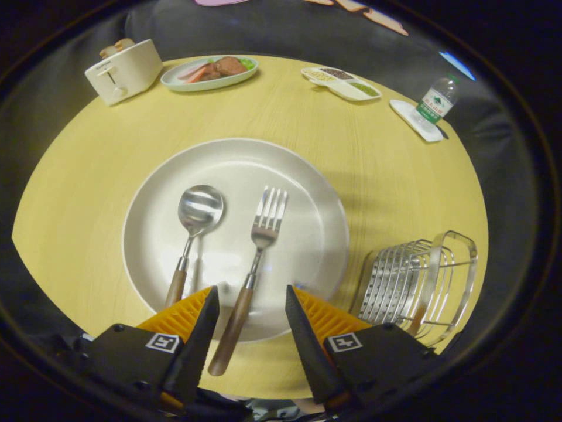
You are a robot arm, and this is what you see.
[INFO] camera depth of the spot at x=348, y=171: 22.0 cm
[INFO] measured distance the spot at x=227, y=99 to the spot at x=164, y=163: 17.5 cm
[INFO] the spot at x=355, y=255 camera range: 18.5 cm
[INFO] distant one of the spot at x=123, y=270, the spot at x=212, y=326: the spot at x=123, y=270
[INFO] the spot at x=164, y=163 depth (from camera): 16.2 cm
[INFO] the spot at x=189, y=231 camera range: 16.2 cm
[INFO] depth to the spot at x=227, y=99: 24.8 cm
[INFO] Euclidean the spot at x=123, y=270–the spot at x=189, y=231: 10.2 cm
